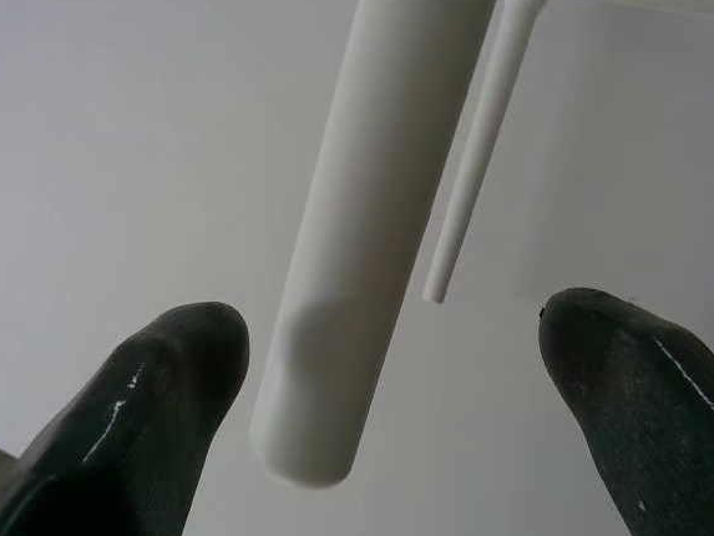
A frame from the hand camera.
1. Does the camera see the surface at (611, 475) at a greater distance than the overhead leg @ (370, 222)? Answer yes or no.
no
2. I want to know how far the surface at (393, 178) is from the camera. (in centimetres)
10.7 cm
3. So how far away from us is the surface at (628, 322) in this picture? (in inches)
3.0 in
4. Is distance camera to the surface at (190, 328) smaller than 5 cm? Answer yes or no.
no
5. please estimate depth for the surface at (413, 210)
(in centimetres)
11.2 cm
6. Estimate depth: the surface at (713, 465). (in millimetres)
60 mm
